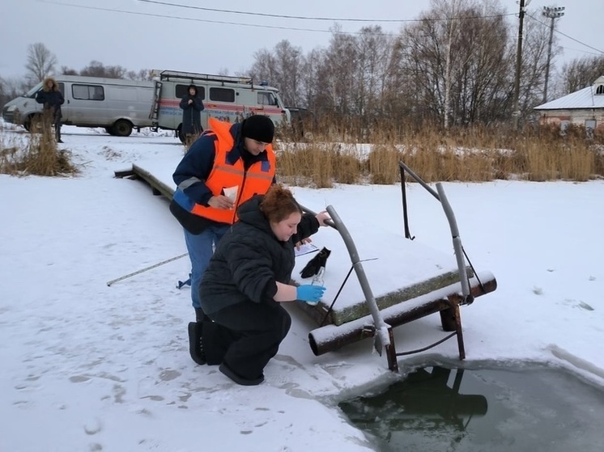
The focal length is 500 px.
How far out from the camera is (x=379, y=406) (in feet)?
8.80

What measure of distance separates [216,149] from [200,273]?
2.75ft

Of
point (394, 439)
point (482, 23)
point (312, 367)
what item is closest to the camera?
point (394, 439)

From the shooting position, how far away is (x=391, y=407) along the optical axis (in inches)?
106

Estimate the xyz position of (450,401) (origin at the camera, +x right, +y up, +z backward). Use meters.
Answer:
(0.82, -0.97, -2.77)

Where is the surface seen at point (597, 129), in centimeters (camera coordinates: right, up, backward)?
(739, 241, -1255)

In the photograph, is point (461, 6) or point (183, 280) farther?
point (461, 6)

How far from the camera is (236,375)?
2730mm

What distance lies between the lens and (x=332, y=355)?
3.20m

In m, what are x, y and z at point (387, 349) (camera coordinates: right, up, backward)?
(0.50, -0.72, -2.94)

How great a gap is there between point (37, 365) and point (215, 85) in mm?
17058

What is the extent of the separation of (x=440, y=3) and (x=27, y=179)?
3397cm

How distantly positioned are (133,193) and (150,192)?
30 cm

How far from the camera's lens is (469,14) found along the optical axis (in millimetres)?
35219

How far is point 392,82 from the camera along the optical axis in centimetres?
4169

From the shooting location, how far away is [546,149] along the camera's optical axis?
1139cm

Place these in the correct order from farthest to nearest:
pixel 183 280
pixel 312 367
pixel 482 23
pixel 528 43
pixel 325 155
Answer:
pixel 528 43 → pixel 482 23 → pixel 325 155 → pixel 183 280 → pixel 312 367

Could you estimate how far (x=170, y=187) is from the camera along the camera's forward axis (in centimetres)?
645

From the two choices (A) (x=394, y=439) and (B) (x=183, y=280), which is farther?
(B) (x=183, y=280)

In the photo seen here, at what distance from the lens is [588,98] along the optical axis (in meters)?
39.7

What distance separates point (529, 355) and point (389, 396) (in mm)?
1077

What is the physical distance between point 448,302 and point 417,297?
0.67 ft

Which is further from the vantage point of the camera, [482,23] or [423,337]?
[482,23]
